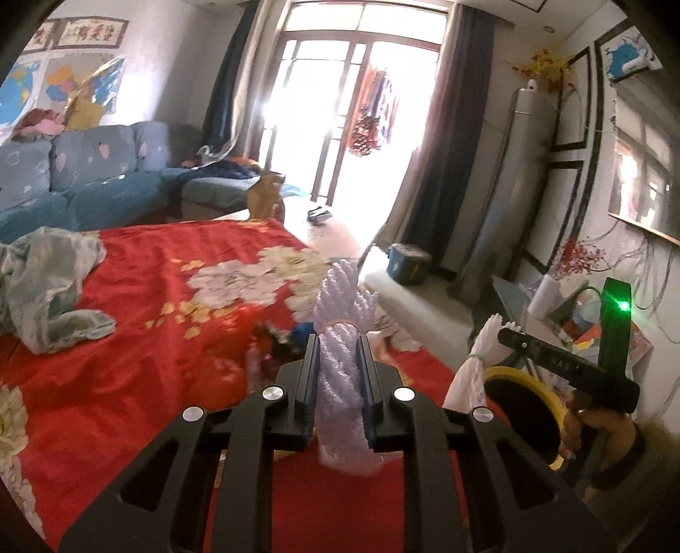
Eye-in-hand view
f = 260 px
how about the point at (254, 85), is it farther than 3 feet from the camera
yep
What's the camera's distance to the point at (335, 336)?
0.4 feet
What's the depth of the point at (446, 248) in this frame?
7.1 feet
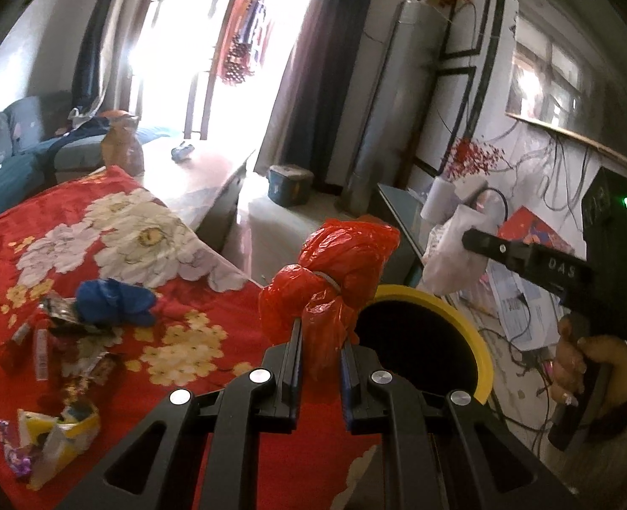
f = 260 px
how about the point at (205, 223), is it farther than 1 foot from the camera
yep
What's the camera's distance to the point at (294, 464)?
0.5 feet
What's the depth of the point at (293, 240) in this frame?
5.1 feet
